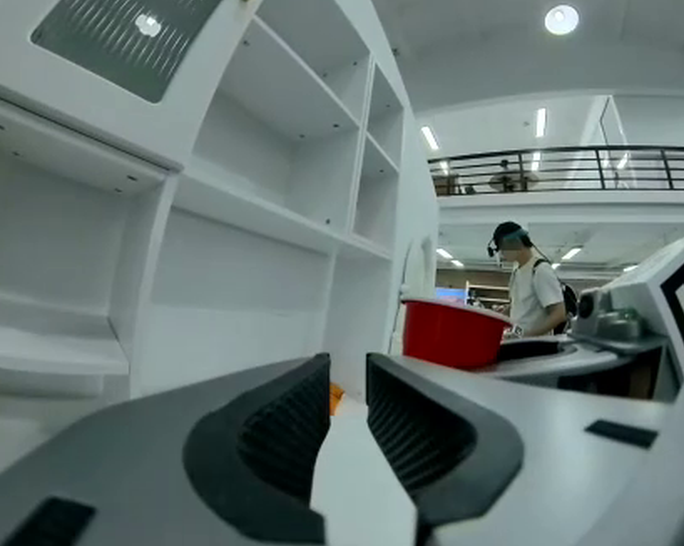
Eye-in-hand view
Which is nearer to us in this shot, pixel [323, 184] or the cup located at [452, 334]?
cup located at [452, 334]
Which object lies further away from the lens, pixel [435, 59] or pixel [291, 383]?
pixel [435, 59]
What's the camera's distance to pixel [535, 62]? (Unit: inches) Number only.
115.0
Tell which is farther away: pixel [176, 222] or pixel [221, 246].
pixel [221, 246]
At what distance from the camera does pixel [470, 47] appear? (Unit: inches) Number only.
129.8
